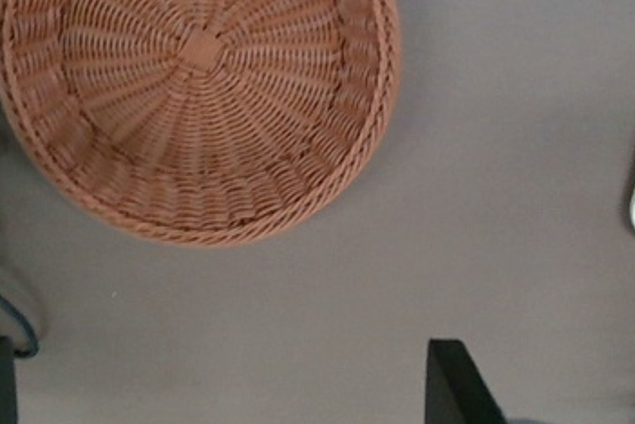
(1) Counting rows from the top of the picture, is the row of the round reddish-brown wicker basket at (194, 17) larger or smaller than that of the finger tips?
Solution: The row number is smaller for the round reddish-brown wicker basket at (194, 17).
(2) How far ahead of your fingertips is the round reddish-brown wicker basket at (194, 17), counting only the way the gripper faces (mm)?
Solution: 387 millimetres along the approach axis.
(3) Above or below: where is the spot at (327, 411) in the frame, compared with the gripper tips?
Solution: In the frame, the spot at (327, 411) is below the gripper tips.
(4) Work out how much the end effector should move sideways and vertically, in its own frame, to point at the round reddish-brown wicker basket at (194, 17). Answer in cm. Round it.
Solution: The gripper should go 5 centimetres left and 7 centimetres up.
